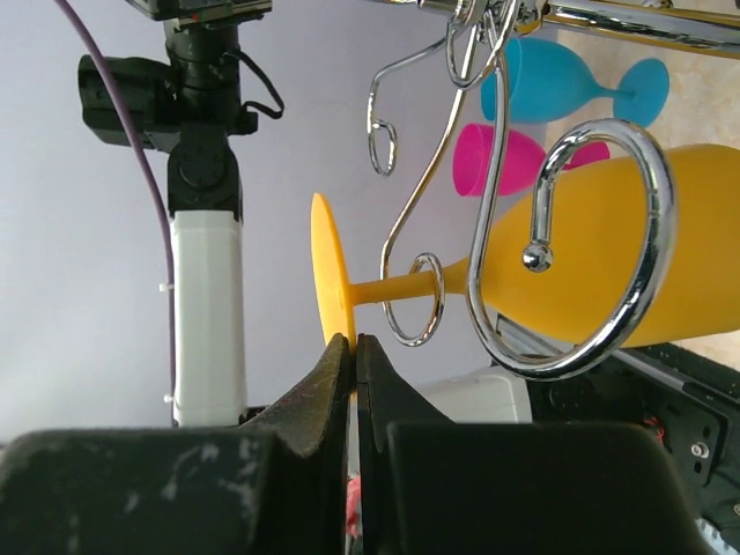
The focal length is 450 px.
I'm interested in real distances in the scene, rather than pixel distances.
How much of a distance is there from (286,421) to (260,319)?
0.64m

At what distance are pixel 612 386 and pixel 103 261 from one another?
664 mm

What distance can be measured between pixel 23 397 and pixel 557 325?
2.527 ft

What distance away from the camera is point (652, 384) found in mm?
456

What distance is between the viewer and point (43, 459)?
0.03 m

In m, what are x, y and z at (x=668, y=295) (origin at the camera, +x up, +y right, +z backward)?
(-0.005, 0.103, -0.155)

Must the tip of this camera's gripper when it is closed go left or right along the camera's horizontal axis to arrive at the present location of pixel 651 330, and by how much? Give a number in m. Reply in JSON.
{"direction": "right", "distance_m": 0.106}

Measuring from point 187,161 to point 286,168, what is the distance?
0.29m

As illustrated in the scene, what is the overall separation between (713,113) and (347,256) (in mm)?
469

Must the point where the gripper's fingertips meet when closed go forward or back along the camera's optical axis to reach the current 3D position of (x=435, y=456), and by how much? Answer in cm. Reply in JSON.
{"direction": "back", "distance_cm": 11.6}

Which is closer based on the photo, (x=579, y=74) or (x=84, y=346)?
(x=579, y=74)

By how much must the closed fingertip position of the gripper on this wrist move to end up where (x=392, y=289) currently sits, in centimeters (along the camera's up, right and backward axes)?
(1.7, 1.1, -0.5)

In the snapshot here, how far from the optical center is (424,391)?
0.43 m

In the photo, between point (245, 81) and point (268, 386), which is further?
point (268, 386)

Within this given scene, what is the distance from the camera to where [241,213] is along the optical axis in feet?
1.31

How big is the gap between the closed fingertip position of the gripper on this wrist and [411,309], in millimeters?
603

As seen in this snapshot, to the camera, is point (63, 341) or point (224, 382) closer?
point (224, 382)

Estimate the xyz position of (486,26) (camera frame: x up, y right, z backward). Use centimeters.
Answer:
(8.2, 3.7, -14.4)

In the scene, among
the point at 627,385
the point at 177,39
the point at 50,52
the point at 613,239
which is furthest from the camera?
the point at 50,52

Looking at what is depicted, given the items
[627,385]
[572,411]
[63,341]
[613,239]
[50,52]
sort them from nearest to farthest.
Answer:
[613,239] < [572,411] < [627,385] < [50,52] < [63,341]

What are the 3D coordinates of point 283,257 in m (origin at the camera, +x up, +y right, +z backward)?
(0.036, -0.129, -0.682)

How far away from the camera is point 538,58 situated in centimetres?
41.9

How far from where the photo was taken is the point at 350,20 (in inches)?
24.59

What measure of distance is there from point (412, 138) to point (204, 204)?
15.47 inches

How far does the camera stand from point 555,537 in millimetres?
29

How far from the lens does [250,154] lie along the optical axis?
638mm

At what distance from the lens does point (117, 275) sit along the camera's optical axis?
63.9 centimetres
